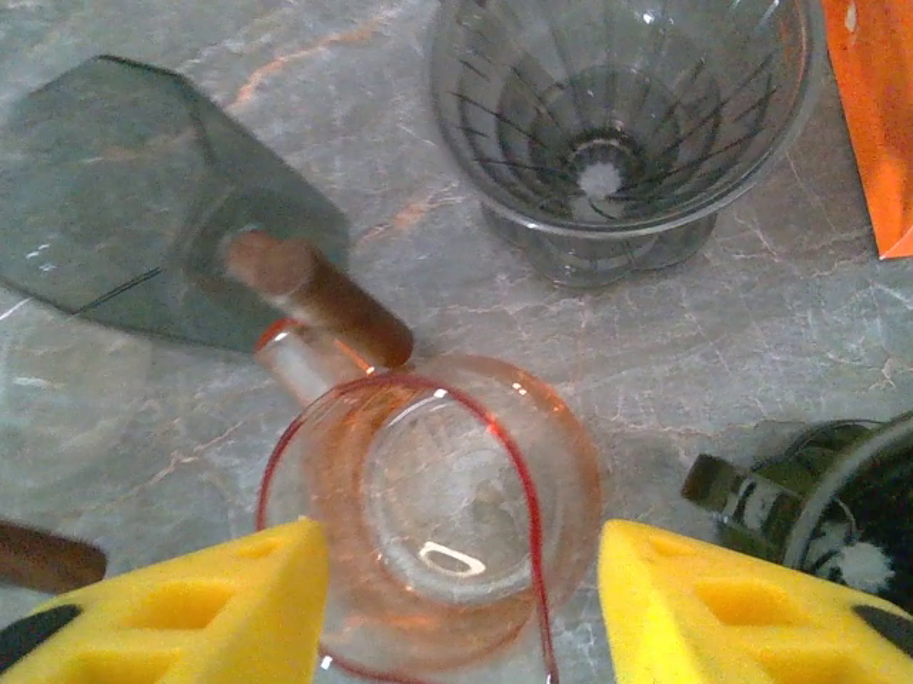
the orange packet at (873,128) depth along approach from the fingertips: 5.5 inches
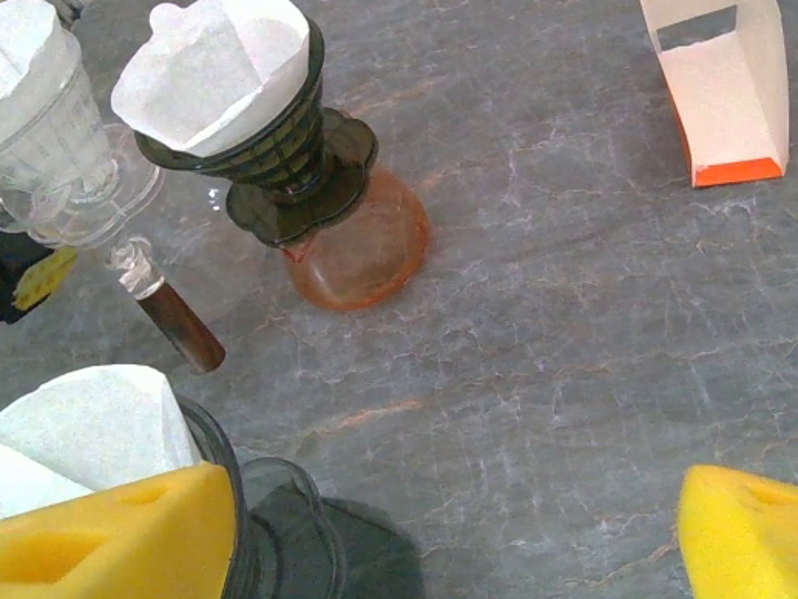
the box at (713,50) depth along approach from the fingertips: 15.0 inches
